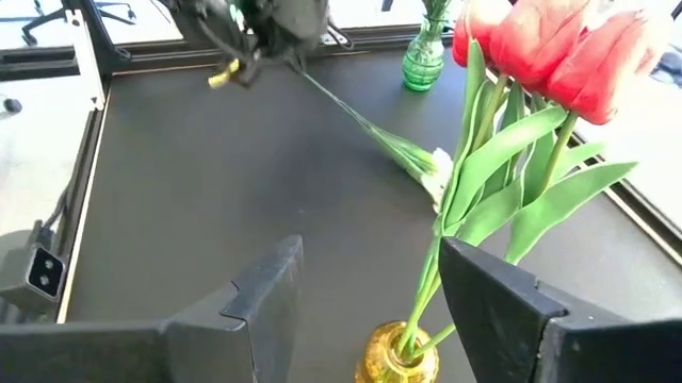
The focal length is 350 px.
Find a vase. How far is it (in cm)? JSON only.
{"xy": [422, 59], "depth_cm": 61.5}
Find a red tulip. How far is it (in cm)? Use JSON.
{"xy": [616, 53], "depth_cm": 11.9}
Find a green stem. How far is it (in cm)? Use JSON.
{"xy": [569, 123], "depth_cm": 13.9}
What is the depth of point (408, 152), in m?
0.525
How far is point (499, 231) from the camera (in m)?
0.458
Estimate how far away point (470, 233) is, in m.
0.185
